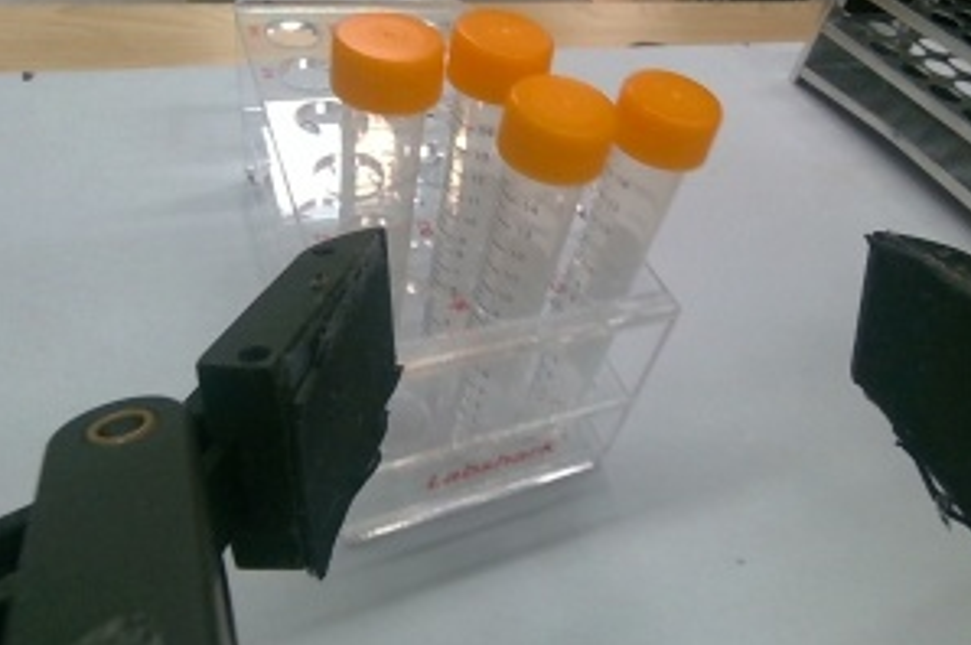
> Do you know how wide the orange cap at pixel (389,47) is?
1.9 cm
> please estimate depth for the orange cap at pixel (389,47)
12.7 cm
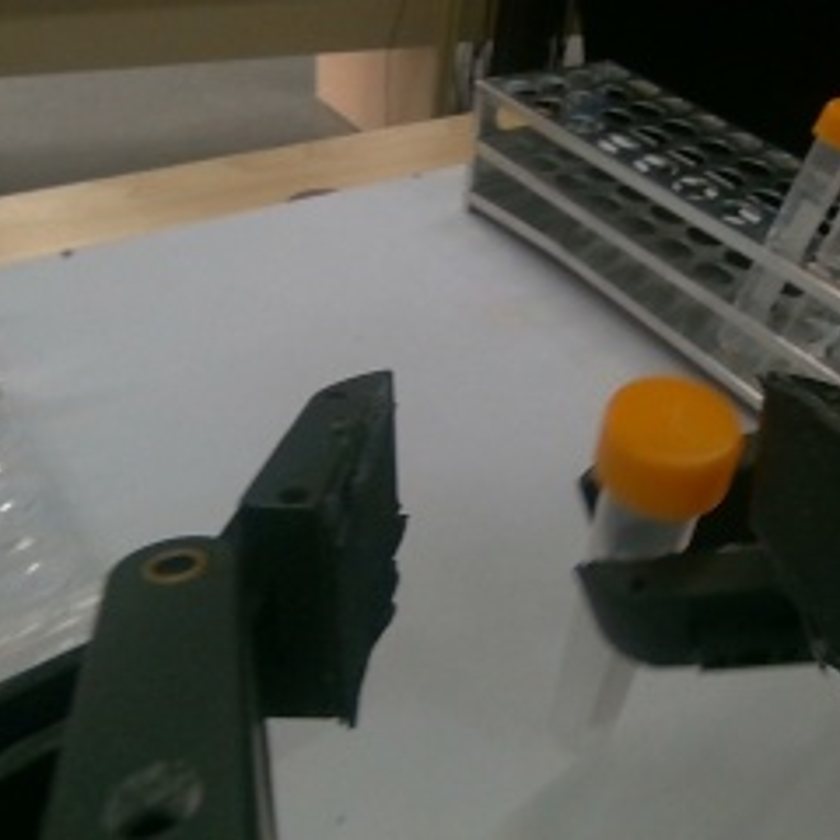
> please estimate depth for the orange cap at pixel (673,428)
11.3 cm
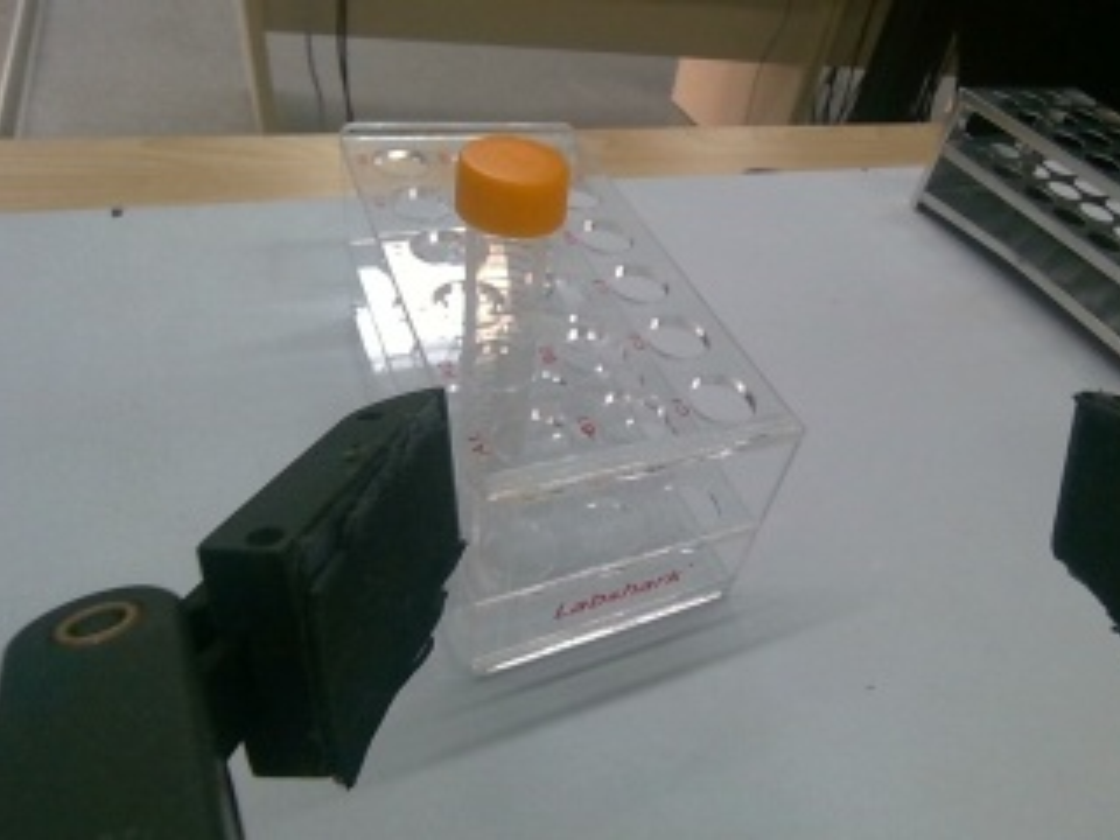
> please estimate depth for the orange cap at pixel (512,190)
13.6 cm
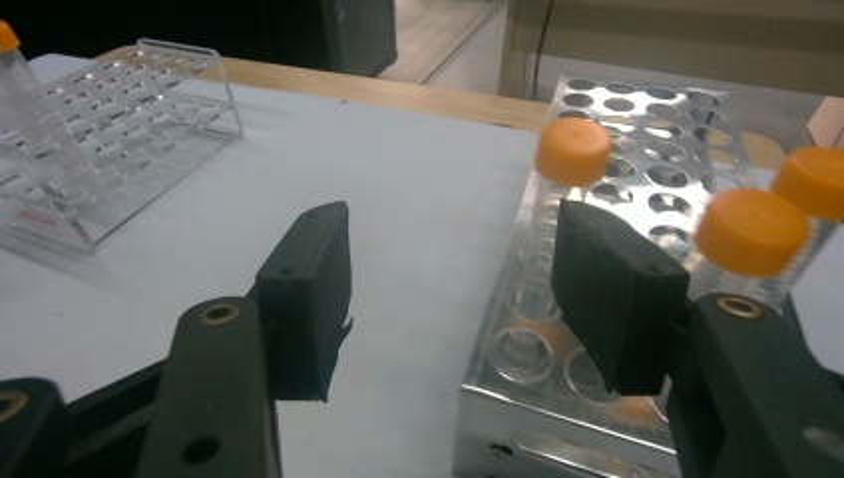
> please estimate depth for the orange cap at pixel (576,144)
12.3 cm
